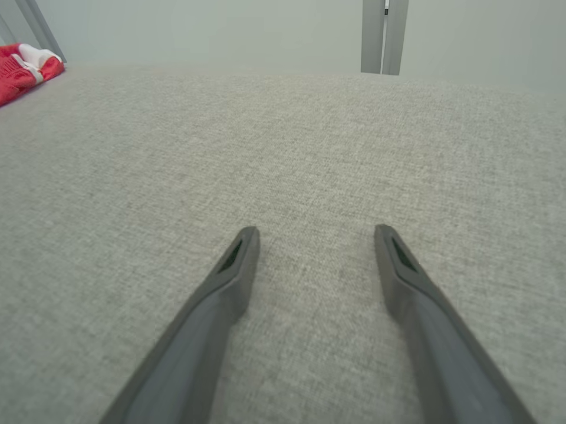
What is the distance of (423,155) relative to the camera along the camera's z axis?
0.14 metres

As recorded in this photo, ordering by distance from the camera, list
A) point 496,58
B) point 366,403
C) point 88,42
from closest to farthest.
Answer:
point 366,403 < point 496,58 < point 88,42

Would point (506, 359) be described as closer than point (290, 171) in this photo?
Yes

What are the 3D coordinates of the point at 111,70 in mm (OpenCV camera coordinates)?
(-180, -150, 315)

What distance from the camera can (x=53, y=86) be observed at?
30.3 centimetres

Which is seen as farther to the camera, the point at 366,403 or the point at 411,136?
the point at 411,136

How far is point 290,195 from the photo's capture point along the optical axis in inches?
4.98

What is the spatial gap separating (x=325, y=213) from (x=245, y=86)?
159mm

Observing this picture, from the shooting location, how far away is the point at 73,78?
315mm

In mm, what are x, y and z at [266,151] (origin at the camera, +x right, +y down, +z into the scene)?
(-8, -32, 155)

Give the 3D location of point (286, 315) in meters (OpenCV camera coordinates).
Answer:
(0.001, 0.032, 0.089)

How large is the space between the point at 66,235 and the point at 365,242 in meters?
0.12

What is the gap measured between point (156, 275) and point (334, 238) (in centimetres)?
6.5

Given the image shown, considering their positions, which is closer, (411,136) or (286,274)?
(286,274)

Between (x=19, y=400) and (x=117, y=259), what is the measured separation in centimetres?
4.9

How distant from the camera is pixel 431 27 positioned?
0.45 m

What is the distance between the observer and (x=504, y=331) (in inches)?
2.98

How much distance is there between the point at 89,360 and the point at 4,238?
0.09 metres

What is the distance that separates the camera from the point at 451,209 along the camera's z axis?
109 mm

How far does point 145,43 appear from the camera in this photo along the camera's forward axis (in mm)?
783

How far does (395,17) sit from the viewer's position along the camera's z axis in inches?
18.31

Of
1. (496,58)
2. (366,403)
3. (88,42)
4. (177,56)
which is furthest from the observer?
(88,42)

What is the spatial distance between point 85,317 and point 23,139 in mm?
180
